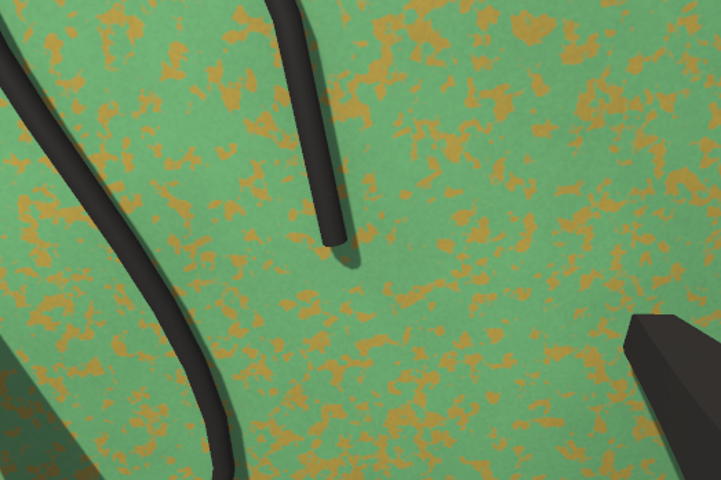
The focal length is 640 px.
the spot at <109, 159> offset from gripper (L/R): left 26 millimeters
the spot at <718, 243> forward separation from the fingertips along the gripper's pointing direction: 7 millimeters
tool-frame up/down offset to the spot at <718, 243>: up 11 millimeters
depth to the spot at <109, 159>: 94 millimeters
